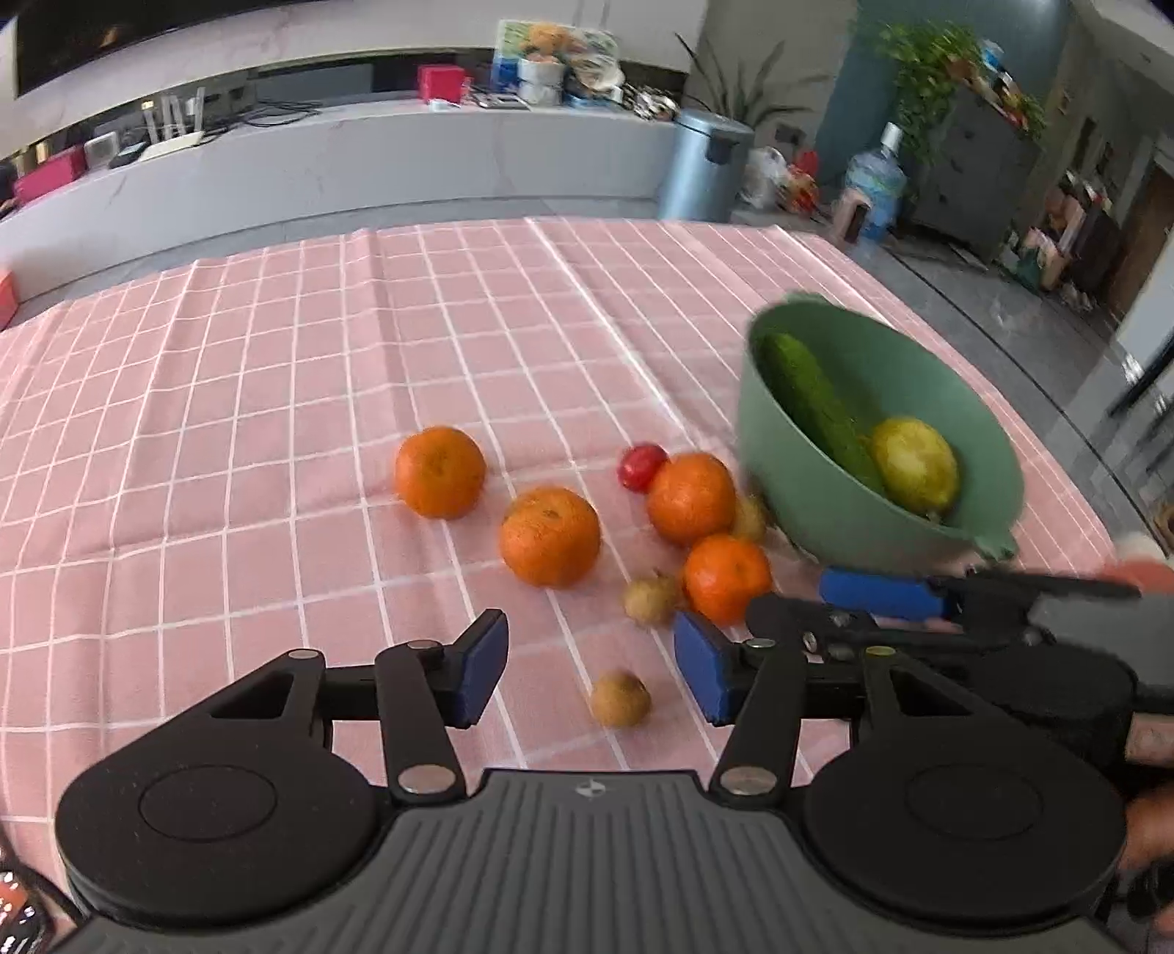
How wide do my fingers need to spread to hold the small brown fruit at (621, 698)? (Unit: inches)

0.9in

Tell me the distance from the viewpoint to the small brown fruit at (621, 698). (Unit: inches)

7.9in

